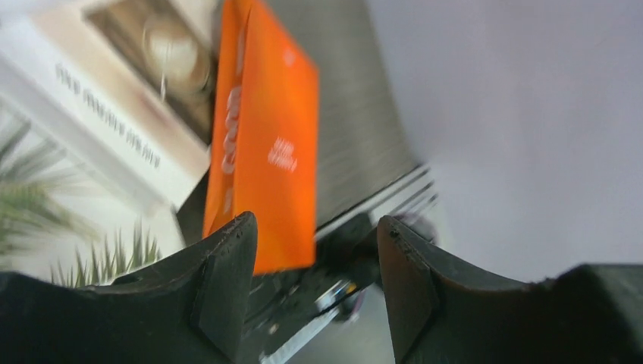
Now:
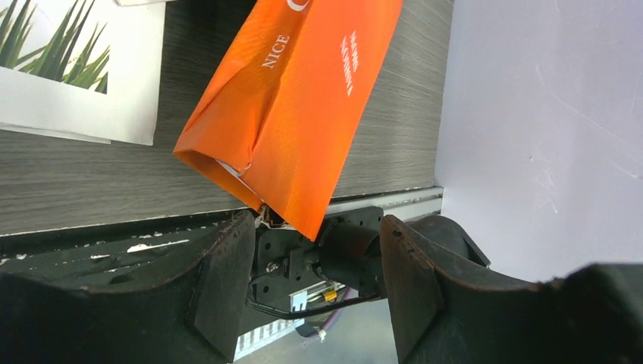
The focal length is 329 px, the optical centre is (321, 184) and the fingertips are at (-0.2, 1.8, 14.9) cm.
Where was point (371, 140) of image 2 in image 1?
[338, 168]
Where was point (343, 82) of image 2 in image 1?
[283, 170]
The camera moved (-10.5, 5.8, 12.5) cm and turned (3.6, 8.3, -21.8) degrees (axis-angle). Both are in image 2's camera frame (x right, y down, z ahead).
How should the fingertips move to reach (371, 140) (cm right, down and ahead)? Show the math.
In image 1: (338, 168)
Lens distortion: small
Without the rotation = (338, 168) rotated by (-3.6, -8.3, 21.8) degrees = (292, 187)
Parallax in x = 292 - 371 = -79 px
Pixels from centre = 292 - 321 = -29 px
Depth = (focal length · move right - pixels from centre · move ahead) / parallax = (329 · (-10.5) - (-29) · 12.5) / (-79) = (-3454.5 - (-362.5)) / (-79) = -3092 / (-79) = 39.1 cm
Right of the camera = (x - centre x) · depth / focal length = (371 - 321) · 39.1 / 329 = 5.9 cm
Down from the camera = (y - centre y) · depth / focal length = (140 - 184) · 39.1 / 329 = -5.2 cm
From the fingertips = (right, down, depth) - fingertips = (5.9, -5.2, 39.1) - (-0.2, 1.8, 14.9) = (6.1, -7.0, 24.2) cm
Between the fingers? no
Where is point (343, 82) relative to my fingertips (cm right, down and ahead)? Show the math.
In image 1: (283, 170)
Lens distortion: small
Without the rotation = (283, 170) rotated by (-3.6, -8.3, 21.8) degrees = (239, 168)
Parallax in x = 239 - 343 = -104 px
Pixels from centre = 239 - 321 = -82 px
Depth = (focal length · move right - pixels from centre · move ahead) / parallax = (329 · (-10.5) - (-82) · 12.5) / (-104) = (-3454.5 - (-1025)) / (-104) = -2429.5 / (-104) = 23.4 cm
Right of the camera = (x - centre x) · depth / focal length = (343 - 321) · 23.4 / 329 = 1.6 cm
Down from the camera = (y - centre y) · depth / focal length = (82 - 184) · 23.4 / 329 = -7.3 cm
From the fingertips = (right, down, depth) - fingertips = (1.6, -7.3, 23.4) - (-0.2, 1.8, 14.9) = (1.8, -9.1, 8.5) cm
Between the fingers? no
